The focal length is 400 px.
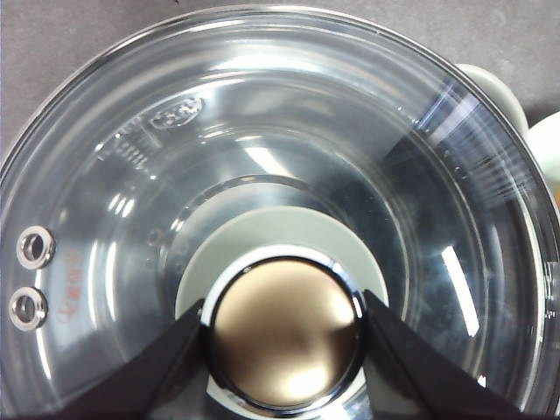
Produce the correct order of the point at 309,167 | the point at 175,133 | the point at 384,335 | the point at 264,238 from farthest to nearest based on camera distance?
the point at 309,167 > the point at 175,133 > the point at 264,238 > the point at 384,335

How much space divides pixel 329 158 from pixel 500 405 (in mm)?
197

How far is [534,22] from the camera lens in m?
0.34

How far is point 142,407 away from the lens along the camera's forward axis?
0.07m

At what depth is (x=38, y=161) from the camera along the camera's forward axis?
16.1 cm

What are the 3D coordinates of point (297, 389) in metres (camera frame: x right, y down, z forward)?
(0.002, 0.048, 0.106)

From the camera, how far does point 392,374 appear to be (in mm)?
85

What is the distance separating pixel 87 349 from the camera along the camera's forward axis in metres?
0.20

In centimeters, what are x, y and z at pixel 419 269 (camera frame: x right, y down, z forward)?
(7.8, 3.7, 24.2)

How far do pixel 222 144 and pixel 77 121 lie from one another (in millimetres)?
84

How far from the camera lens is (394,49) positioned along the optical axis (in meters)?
0.17

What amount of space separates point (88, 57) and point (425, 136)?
0.843 feet

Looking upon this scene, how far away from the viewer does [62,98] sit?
161 mm

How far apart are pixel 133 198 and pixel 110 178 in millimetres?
27

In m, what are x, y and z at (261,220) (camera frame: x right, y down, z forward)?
(-0.010, 0.004, 0.135)

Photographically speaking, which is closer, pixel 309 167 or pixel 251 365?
pixel 251 365

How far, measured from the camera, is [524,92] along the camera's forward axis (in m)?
0.34

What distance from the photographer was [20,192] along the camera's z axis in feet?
0.52

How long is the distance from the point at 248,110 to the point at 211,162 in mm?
45

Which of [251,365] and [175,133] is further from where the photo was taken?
[175,133]

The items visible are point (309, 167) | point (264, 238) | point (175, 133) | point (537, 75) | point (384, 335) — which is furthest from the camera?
point (537, 75)

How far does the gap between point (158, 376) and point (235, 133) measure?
170 millimetres

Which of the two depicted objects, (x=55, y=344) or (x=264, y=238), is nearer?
(x=264, y=238)
